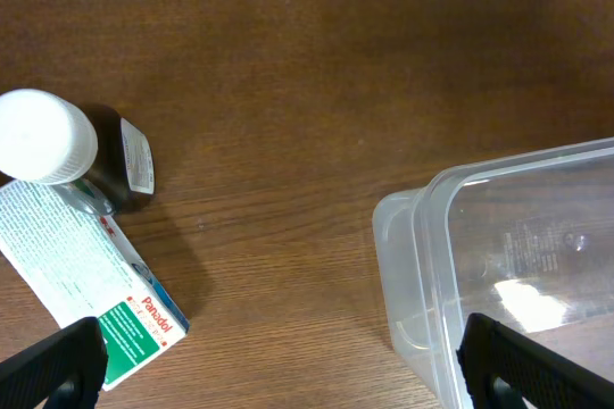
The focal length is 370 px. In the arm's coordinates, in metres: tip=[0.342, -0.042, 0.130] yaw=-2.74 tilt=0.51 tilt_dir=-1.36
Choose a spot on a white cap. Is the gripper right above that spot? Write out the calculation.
White cap: at (39, 135)
Where the gripper would land: (261, 267)
Error right in the picture ≈ -0.077 m
Error up in the picture ≈ 0.057 m
Picture right, in the arm's axes = (cos(yaw), sin(yaw)) = (cos(-2.74), sin(-2.74)) = (-0.920, -0.391)
Picture up, in the arm's axes = (-sin(yaw), cos(yaw)) = (0.391, -0.920)
Move = error right · picture right + error up · picture up = -0.077 · (-0.920, -0.391) + 0.057 · (0.391, -0.920) = (0.093, -0.022) m
Target = tip + move = (0.342, -0.042) + (0.093, -0.022) = (0.435, -0.064) m
Distance to move = √(0.093² + (-0.022)²) = 0.096 m
Lined up (within 0.02 m)? 0.096 ≥ 0.02, so no
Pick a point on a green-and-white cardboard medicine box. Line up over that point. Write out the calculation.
Green-and-white cardboard medicine box: at (81, 278)
Where the gripper would land: (261, 267)
Error right in the picture ≈ -0.096 m
Error up in the picture ≈ -0.001 m
Picture right, in the arm's axes = (cos(yaw), sin(yaw)) = (cos(-2.74), sin(-2.74)) = (-0.920, -0.391)
Picture up, in the arm's axes = (-sin(yaw), cos(yaw)) = (0.391, -0.920)
Move = error right · picture right + error up · picture up = -0.096 · (-0.920, -0.391) + (-0.001) · (0.391, -0.920) = (0.088, 0.038) m
Target = tip + move = (0.342, -0.042) + (0.088, 0.038) = (0.430, -0.004) m
Distance to move = √(0.088² + 0.038²) = 0.096 m
Lined up to begin with (within 0.02 m)? 0.096 ≥ 0.02, so no
